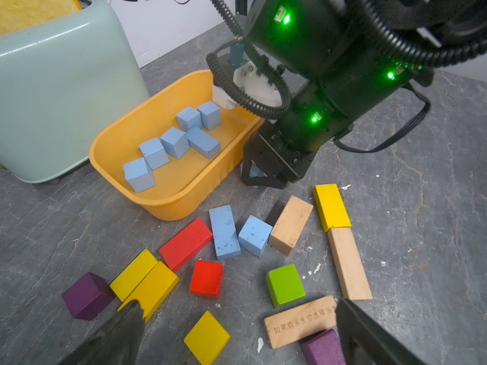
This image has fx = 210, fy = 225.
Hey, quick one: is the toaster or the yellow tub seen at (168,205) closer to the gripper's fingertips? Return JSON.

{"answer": "yellow tub"}

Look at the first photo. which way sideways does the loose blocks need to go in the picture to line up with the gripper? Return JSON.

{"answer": "right"}

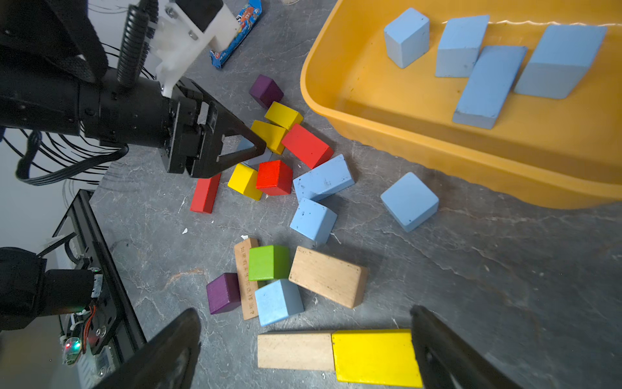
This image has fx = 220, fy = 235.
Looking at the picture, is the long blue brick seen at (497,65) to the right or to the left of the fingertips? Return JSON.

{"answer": "right"}

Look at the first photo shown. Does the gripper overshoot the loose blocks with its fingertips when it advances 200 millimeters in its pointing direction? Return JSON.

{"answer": true}

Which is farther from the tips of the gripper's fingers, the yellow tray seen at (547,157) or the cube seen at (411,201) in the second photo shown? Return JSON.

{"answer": "yellow tray"}

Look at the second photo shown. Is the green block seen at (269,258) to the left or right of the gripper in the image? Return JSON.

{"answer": "left"}

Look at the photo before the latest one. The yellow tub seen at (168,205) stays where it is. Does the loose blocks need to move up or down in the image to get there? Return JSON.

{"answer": "up"}

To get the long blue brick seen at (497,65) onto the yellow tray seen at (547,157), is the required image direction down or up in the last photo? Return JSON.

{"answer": "down"}

